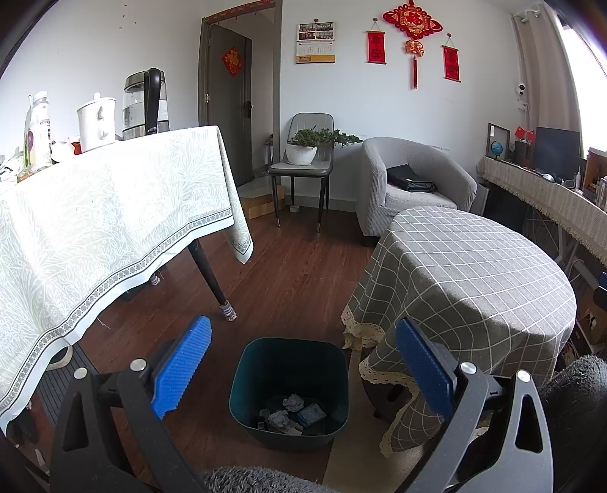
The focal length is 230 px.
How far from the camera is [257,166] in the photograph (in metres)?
2.97

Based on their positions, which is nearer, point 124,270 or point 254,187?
point 124,270

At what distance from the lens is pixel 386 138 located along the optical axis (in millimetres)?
1516

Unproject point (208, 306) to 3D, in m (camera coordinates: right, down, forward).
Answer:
(-0.418, 0.249, 0.969)

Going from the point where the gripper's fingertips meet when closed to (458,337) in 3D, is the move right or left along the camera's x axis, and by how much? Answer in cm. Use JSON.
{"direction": "right", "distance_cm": 21.9}

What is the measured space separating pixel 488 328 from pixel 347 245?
125.2 cm

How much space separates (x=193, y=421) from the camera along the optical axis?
0.51m

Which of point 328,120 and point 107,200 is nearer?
point 107,200

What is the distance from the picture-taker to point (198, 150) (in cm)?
49.9

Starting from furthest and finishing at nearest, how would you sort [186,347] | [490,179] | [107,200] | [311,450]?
[490,179], [311,450], [107,200], [186,347]

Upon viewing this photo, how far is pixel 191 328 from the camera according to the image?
96mm

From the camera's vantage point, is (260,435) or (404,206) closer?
(260,435)

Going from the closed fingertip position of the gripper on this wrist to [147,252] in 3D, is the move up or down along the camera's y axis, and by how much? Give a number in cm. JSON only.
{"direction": "up", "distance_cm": 3.2}

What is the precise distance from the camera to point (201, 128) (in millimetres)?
489

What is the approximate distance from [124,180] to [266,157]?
9.312 feet

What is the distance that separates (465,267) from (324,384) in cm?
46.0

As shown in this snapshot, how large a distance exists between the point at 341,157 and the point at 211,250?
1208 mm

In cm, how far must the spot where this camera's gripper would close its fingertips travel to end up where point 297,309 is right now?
87.4

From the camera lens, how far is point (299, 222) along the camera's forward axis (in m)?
1.76

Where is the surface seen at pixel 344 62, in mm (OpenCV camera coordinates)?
(336, -1491, 1369)

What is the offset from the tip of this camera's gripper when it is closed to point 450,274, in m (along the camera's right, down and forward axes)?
(0.226, 0.000, 0.171)

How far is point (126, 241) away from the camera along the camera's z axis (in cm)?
35.3

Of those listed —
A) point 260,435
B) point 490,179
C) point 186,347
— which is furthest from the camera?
point 490,179

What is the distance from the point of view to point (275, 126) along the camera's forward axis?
178.9 centimetres

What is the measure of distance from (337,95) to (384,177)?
0.94m

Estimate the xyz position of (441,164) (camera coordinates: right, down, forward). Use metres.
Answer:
(0.964, -0.605, 1.325)

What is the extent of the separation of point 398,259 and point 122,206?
1.654 ft
